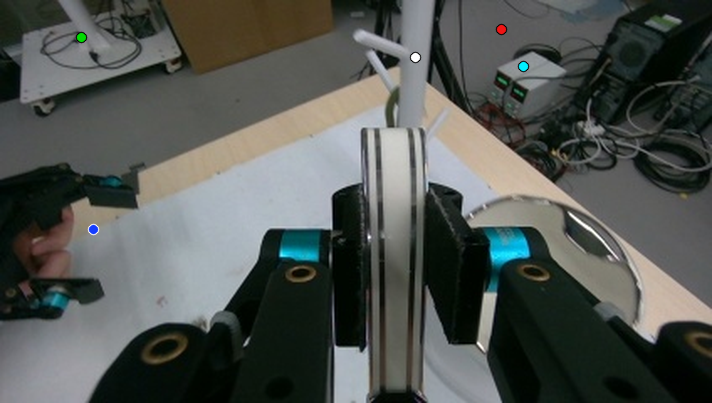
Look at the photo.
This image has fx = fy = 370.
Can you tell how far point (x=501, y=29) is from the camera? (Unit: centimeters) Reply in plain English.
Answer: Point (x=501, y=29) has a depth from the camera of 185.3 centimeters.
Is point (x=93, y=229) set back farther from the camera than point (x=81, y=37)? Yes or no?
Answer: No.
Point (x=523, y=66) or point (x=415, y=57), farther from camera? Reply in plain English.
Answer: Checking point (x=523, y=66) against point (x=415, y=57), the farther from the camera turns out to be point (x=523, y=66).
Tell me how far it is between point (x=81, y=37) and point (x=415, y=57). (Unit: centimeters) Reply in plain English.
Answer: Measured point to point, point (x=81, y=37) and point (x=415, y=57) are 208.4 centimeters apart.
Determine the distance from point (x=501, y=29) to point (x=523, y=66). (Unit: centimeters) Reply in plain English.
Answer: The distance from point (x=501, y=29) to point (x=523, y=66) is 61.1 centimeters.
